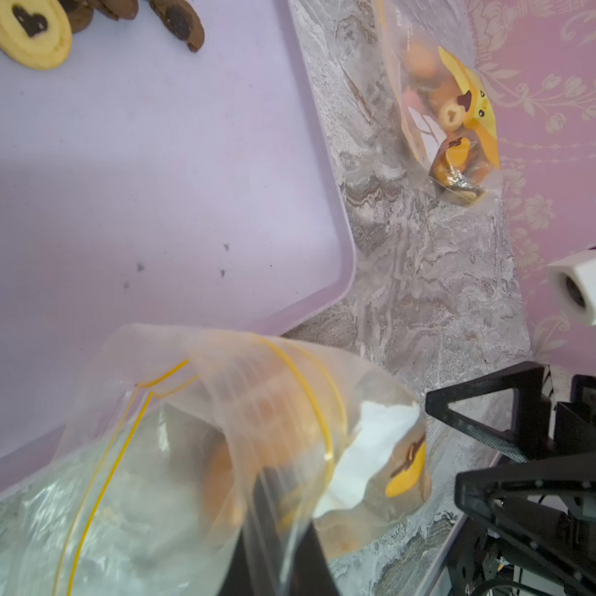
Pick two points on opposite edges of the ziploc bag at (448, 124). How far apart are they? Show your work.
True size: about 19.5 cm
Opposite edges: (422, 26), (470, 203)
Apparent size = sqrt((470 - 422)^2 + (203 - 26)^2) = 183 px
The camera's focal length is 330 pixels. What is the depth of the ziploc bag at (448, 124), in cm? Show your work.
Distance = focal length * true size / apparent size = 330 * 19.5 / 183 = 35.2 cm
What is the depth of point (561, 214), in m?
0.515
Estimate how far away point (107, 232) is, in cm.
15.7
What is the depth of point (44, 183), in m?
0.143
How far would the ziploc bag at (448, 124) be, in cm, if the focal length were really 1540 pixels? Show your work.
Distance = focal length * true size / apparent size = 1540 * 19.5 / 183 = 164.1 cm
